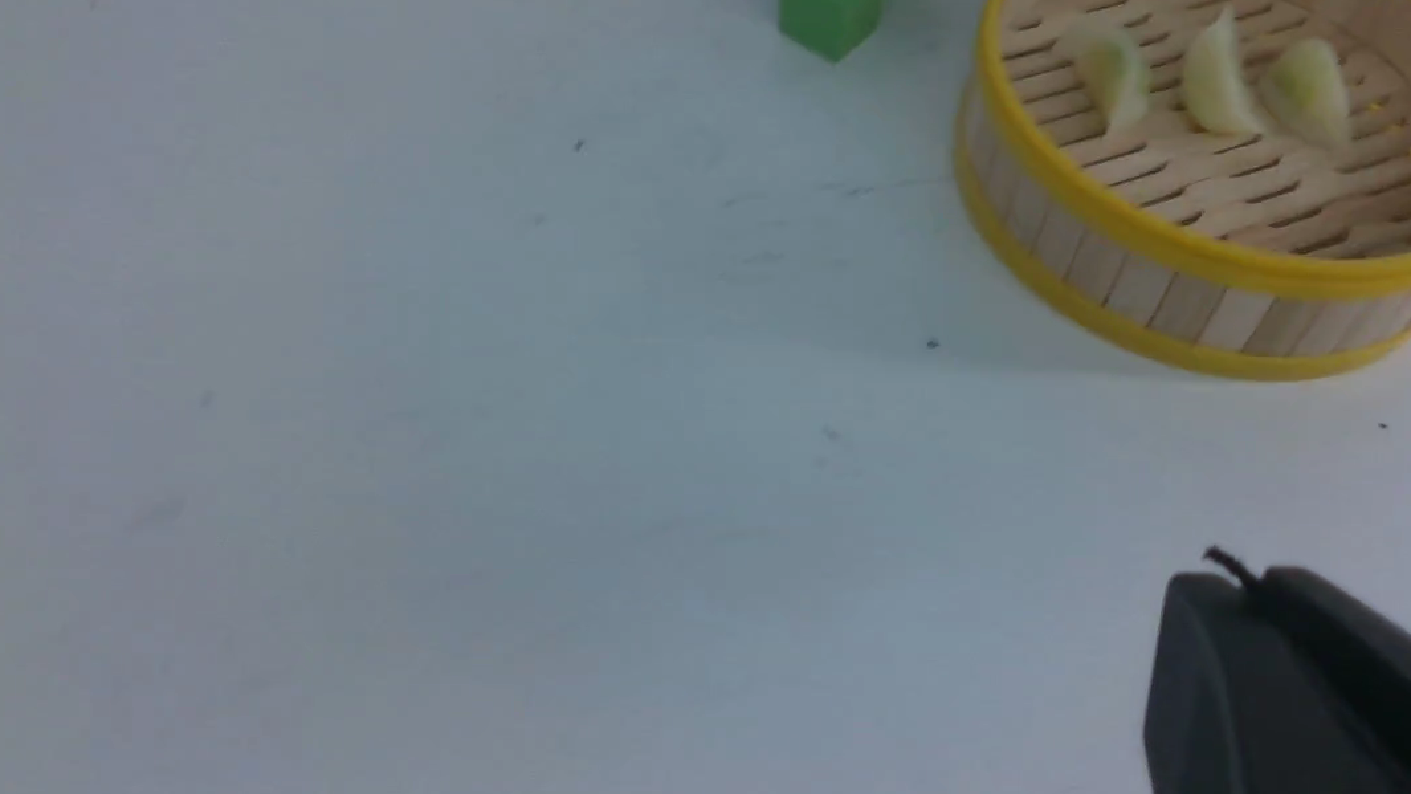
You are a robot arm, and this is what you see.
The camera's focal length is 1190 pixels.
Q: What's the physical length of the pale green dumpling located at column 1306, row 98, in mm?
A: Roughly 46 millimeters at its longest.
